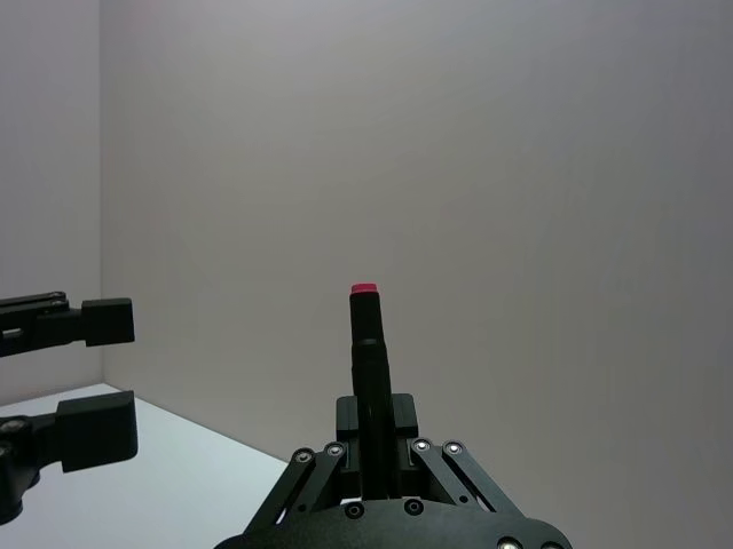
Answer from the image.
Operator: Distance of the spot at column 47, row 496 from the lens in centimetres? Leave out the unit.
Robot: 51.1
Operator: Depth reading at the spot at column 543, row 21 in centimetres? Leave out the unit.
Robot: 38.7
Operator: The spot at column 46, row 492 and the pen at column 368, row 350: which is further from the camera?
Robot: spot at column 46, row 492
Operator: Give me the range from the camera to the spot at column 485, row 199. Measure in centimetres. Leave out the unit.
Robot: 42.8
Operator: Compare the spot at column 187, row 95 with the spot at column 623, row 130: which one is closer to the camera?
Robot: spot at column 623, row 130
